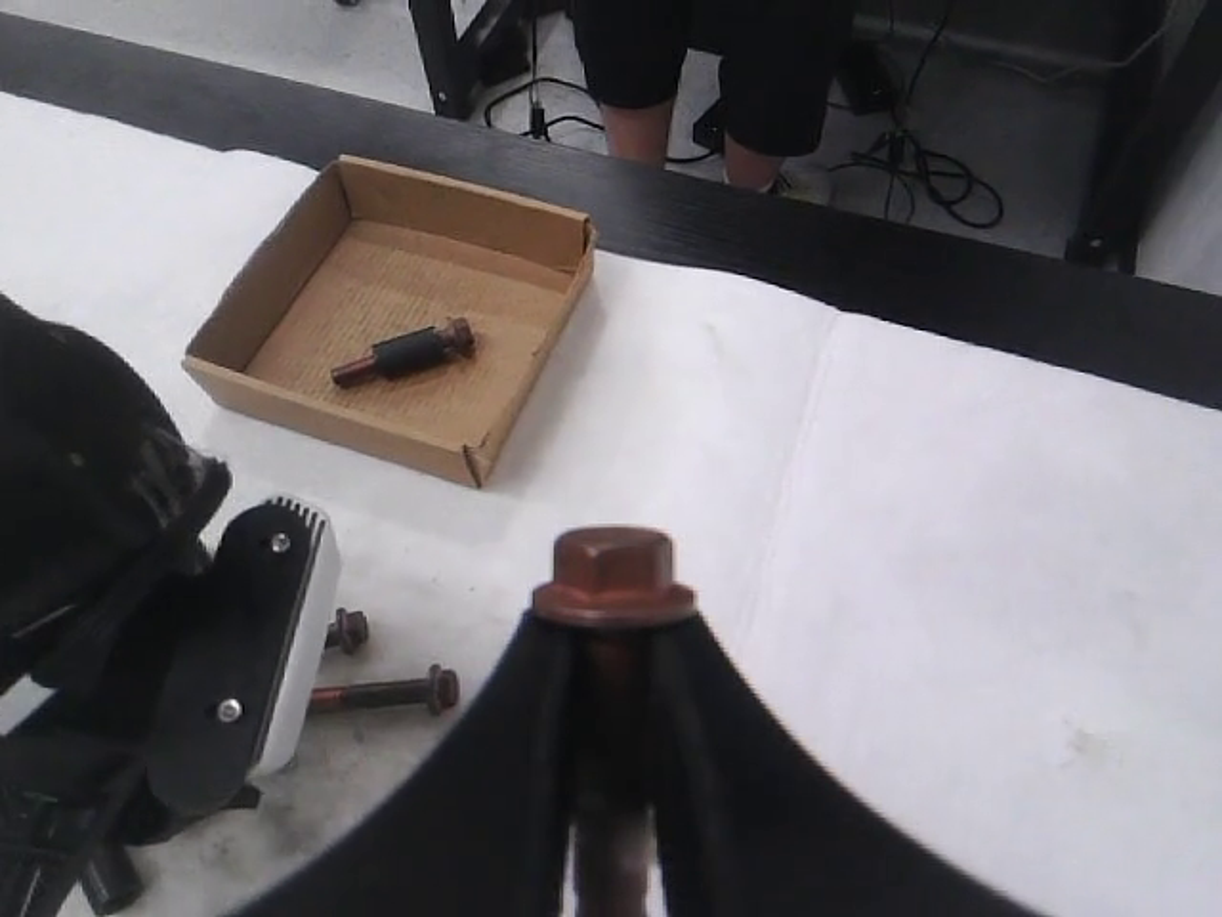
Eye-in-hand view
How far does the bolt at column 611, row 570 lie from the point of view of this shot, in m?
About 0.110 metres from the camera.
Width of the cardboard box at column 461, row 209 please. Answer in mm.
Close to 165 millimetres.
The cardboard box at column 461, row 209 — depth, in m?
The depth is 0.521 metres.
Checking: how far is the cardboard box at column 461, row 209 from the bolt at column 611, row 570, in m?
Looks like 0.440 metres.
